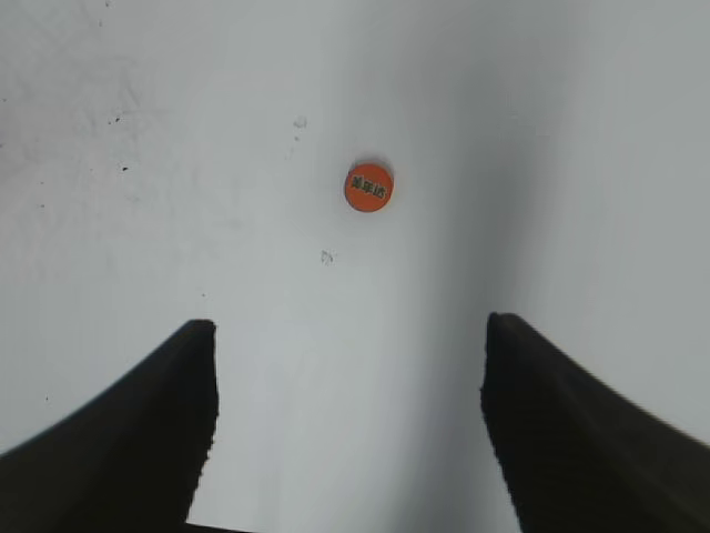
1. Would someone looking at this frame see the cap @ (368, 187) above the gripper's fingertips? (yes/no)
yes
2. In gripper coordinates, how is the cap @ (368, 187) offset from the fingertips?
0.014 m right, 0.029 m down, 0.212 m forward
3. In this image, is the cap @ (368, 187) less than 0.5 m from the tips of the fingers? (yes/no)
yes
